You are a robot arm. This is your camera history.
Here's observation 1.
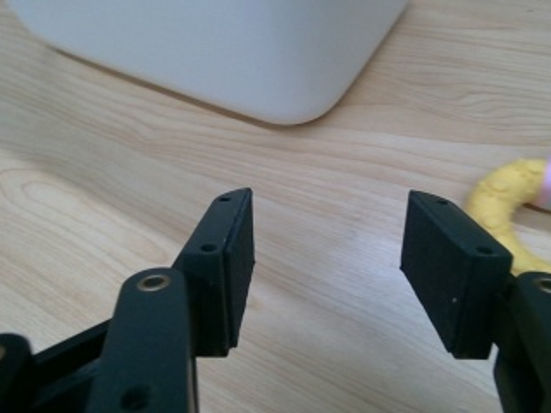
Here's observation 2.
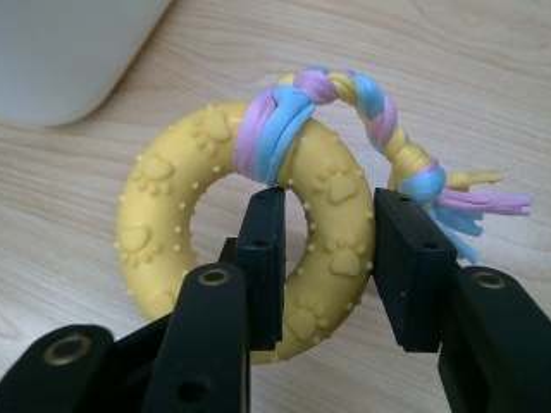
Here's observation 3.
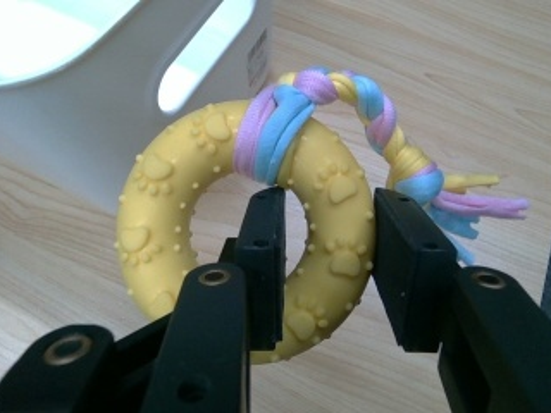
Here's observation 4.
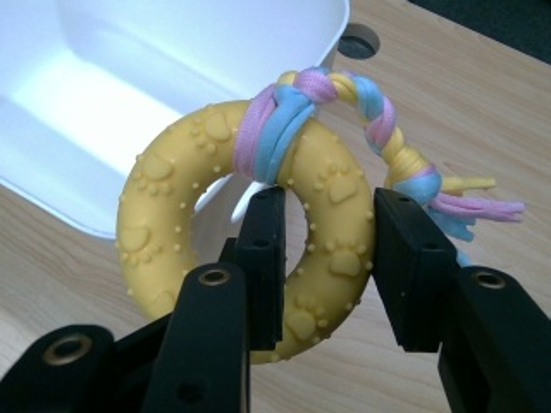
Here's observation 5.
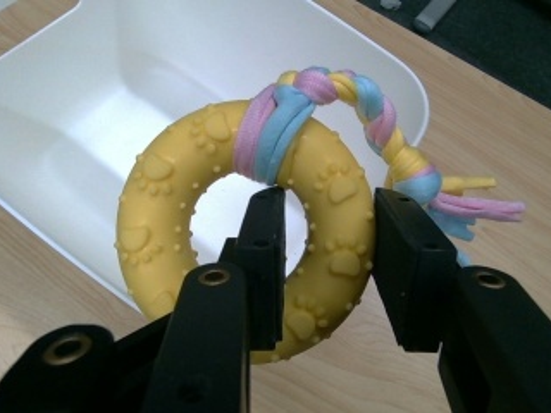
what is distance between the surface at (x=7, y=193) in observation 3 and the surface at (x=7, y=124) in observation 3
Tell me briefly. That's roughly 0.152 metres.
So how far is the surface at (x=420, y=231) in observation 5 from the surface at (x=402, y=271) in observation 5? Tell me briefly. roughly 0.009 metres
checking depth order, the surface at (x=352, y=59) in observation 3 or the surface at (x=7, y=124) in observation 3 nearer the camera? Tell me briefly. Closer: the surface at (x=7, y=124) in observation 3
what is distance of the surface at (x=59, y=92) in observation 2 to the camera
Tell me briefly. Maybe 0.163 metres.
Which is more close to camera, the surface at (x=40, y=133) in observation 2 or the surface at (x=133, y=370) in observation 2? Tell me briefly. Should be the surface at (x=133, y=370) in observation 2.
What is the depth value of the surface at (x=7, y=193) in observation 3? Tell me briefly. I'd say 0.264 metres.
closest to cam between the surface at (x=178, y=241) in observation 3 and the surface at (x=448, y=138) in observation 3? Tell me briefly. The closer one is the surface at (x=178, y=241) in observation 3.
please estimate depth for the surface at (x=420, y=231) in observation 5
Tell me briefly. The surface at (x=420, y=231) in observation 5 sits about 0.077 metres away.
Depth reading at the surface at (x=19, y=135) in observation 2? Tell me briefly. That's 0.193 metres.
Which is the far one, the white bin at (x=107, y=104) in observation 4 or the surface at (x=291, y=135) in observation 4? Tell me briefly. the white bin at (x=107, y=104) in observation 4
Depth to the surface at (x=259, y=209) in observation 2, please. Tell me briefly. Somewhere near 0.090 metres.
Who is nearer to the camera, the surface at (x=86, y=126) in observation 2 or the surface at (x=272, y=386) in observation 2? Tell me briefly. It looks like the surface at (x=272, y=386) in observation 2 is nearer.
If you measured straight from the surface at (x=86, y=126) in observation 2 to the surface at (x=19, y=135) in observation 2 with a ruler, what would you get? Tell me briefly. It comes to 0.033 metres.
